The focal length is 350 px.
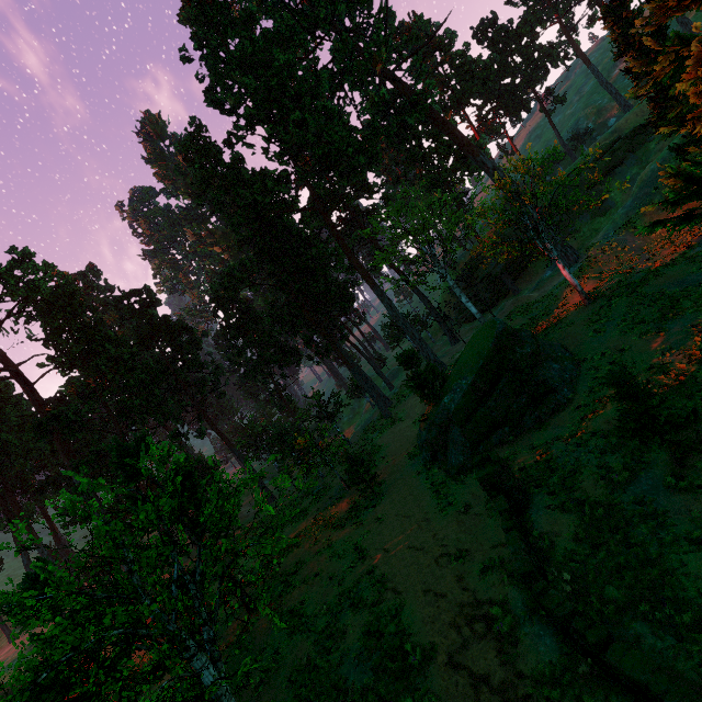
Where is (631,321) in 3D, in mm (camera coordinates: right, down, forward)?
(14297, -1483, 17906)

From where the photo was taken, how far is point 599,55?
6894 cm

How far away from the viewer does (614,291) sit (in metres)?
21.3

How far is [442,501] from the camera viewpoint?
1755 centimetres

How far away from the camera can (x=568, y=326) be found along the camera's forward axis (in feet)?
69.6

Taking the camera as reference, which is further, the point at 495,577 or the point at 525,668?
the point at 495,577

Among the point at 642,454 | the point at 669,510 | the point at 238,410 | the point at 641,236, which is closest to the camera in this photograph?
the point at 669,510

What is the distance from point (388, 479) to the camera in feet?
77.7

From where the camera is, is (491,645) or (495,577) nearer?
(491,645)

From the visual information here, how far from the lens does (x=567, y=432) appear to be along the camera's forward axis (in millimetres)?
15531

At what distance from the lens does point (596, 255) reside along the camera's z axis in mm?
29625

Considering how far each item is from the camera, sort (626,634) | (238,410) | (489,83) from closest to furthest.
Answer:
(626,634) → (489,83) → (238,410)

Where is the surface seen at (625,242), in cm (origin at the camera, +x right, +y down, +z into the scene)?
(2270, -893, 2900)

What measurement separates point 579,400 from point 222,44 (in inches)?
1596

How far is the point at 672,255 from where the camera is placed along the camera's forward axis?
76.6 feet

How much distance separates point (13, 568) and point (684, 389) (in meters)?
112

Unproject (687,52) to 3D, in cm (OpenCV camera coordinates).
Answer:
(946, -841, 988)

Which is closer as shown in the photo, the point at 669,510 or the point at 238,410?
the point at 669,510

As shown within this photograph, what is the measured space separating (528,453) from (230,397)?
64354mm

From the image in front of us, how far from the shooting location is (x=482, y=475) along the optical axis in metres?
13.4

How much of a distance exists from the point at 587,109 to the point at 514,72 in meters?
20.0

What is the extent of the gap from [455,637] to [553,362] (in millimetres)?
13771

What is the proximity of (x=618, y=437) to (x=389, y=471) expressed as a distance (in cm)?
1599
